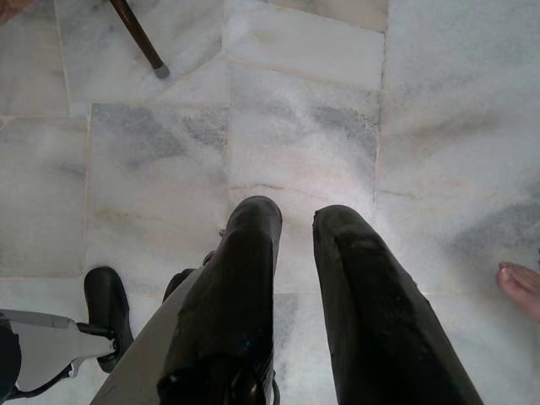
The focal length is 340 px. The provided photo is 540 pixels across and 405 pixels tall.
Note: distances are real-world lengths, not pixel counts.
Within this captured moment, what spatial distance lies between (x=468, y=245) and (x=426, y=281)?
10.7 cm

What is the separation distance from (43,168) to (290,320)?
0.551 meters

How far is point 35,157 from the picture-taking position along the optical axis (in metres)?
0.645

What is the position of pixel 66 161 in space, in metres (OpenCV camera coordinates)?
(-0.386, -0.072, 0.646)

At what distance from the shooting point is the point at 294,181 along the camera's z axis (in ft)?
2.115

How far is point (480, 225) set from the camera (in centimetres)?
64.9

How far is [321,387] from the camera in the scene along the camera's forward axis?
2.089 feet

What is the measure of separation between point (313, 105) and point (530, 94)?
0.424 metres

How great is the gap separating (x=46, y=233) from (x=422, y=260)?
0.715 meters

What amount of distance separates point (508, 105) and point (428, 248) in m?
0.319

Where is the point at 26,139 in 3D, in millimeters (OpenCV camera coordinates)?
(-460, -114, 644)

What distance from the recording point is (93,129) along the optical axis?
64.6 centimetres

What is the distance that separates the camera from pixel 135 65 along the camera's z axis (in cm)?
64.5

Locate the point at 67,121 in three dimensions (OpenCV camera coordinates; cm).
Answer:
(-38.5, -15.0, 64.5)

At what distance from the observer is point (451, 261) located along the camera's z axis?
2.127 ft

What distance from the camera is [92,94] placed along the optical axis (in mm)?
645

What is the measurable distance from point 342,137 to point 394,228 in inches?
7.85

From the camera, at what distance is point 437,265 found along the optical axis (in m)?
0.648
